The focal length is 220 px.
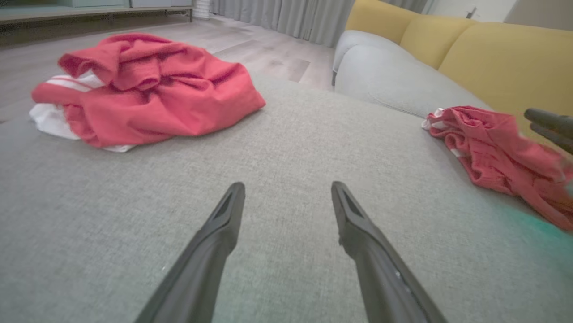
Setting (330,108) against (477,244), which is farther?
(330,108)

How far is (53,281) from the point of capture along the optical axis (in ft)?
0.368

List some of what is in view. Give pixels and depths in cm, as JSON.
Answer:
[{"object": "garment", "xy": [487, 143], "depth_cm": 23.3}]

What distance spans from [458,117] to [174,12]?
11.068ft

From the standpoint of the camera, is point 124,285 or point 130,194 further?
point 130,194

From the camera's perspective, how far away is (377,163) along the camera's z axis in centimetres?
23.6

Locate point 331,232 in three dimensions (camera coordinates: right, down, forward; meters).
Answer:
(0.033, 0.045, 0.164)

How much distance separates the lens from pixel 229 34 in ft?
7.876

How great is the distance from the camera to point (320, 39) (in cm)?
327.4

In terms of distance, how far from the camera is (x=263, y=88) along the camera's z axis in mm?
342

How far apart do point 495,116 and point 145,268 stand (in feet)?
1.105

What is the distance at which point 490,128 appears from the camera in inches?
8.76

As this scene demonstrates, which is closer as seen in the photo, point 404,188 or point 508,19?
point 404,188

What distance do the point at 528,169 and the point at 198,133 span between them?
0.334 meters

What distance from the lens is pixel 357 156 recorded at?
0.783ft

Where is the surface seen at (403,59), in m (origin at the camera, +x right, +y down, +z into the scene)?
(0.577, -0.555, 1.069)

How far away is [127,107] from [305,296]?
194mm

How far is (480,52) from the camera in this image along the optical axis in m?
1.056
